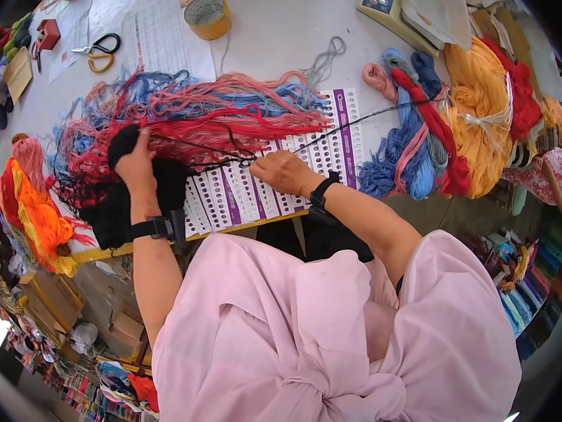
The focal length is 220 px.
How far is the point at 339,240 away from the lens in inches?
19.80

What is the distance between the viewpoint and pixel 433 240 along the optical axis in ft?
0.63

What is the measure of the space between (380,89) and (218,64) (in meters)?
0.36

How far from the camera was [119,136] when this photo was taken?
272mm

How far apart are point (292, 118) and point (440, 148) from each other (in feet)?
1.28

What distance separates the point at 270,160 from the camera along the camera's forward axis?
42.9 centimetres

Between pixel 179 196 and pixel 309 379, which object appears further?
pixel 179 196

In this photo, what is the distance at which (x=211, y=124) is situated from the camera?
391 millimetres

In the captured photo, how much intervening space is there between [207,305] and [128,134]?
0.31 meters

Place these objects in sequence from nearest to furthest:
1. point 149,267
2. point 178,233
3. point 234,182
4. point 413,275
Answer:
1. point 413,275
2. point 149,267
3. point 178,233
4. point 234,182

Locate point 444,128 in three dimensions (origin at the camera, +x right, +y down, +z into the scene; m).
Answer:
(0.408, -0.203, 0.394)

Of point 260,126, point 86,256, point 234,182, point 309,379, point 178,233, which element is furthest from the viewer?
point 86,256

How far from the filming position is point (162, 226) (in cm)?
31.4

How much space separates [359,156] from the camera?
47.5cm

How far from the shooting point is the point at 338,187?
14.95 inches

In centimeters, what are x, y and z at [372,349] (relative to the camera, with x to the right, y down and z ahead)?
(9.0, 13.2, 16.3)

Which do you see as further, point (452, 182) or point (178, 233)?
point (452, 182)

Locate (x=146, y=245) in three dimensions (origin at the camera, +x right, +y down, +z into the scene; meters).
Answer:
(-0.197, 0.051, 0.271)

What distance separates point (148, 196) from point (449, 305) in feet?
1.31

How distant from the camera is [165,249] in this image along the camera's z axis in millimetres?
299

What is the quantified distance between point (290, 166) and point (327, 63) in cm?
24.7

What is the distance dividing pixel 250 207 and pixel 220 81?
294mm

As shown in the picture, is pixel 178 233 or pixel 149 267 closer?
pixel 149 267
